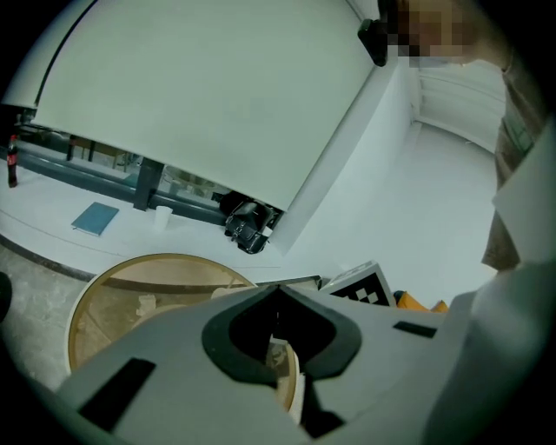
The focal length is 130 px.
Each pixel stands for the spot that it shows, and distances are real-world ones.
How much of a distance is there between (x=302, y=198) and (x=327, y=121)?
1.899 feet

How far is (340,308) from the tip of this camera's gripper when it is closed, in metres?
0.055

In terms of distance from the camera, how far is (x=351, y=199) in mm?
1027

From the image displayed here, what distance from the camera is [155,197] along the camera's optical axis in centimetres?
59.1

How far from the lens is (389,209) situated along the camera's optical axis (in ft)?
4.113

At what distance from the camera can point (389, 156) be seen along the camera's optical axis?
1.066 m

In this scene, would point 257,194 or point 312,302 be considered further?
point 257,194

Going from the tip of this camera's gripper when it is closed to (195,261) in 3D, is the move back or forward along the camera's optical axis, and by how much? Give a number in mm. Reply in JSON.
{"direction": "forward", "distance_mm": 331}

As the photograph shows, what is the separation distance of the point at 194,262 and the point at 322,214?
32.52 inches

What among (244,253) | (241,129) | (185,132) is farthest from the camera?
(244,253)

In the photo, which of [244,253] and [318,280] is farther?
[318,280]

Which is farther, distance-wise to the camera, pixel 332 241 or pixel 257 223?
pixel 332 241

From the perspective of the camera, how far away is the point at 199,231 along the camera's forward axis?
0.683 metres

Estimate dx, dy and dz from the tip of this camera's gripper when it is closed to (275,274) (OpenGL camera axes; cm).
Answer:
(-1.5, -38.8, -94.1)

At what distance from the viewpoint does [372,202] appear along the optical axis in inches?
53.26

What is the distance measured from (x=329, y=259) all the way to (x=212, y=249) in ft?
4.567

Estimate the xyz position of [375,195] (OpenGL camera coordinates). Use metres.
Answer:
(1.184, 0.307, -1.337)

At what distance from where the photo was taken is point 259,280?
3.206ft

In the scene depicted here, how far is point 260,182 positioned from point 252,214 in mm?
206

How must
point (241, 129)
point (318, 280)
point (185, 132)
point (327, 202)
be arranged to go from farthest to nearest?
1. point (318, 280)
2. point (327, 202)
3. point (241, 129)
4. point (185, 132)

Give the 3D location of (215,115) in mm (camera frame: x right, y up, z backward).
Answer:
(-267, 469, -452)

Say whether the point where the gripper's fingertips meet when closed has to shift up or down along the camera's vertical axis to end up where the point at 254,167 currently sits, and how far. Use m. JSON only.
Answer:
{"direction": "up", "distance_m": 0.351}

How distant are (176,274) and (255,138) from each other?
27.56 inches

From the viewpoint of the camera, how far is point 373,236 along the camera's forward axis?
133.2 centimetres

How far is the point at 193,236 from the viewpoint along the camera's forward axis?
0.619 meters

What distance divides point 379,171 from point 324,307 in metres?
1.522

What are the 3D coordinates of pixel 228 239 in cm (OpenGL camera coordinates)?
(-29.8, -11.2, -78.6)
